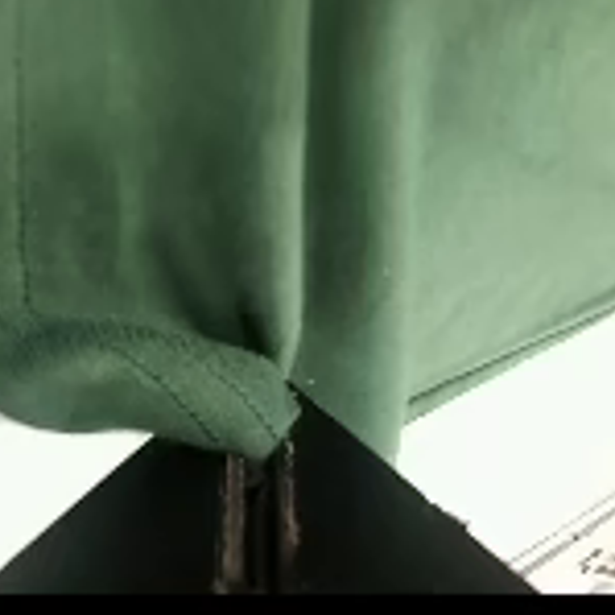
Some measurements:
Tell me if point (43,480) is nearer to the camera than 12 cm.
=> no
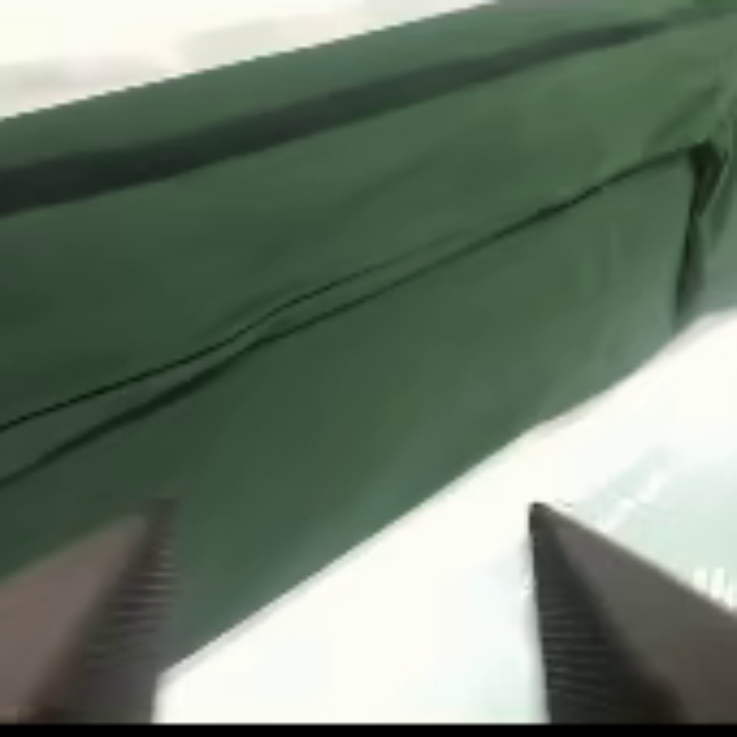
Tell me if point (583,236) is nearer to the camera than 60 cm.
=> yes
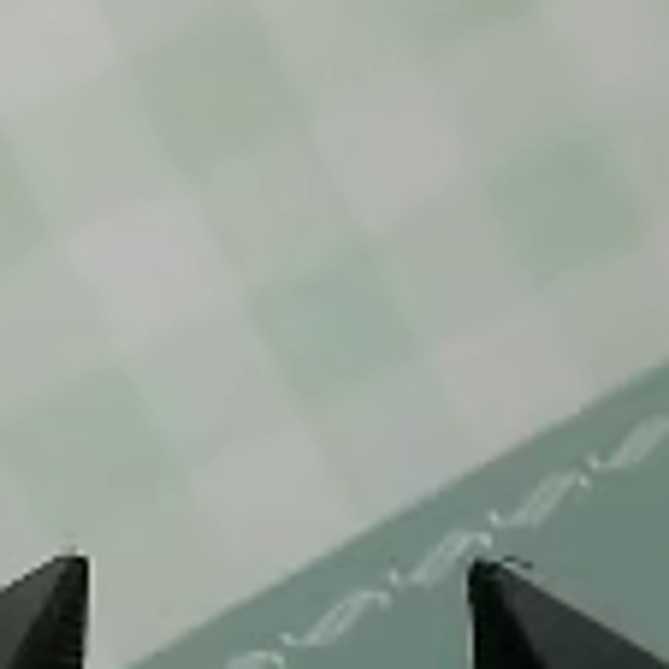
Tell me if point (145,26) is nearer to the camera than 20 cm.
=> no
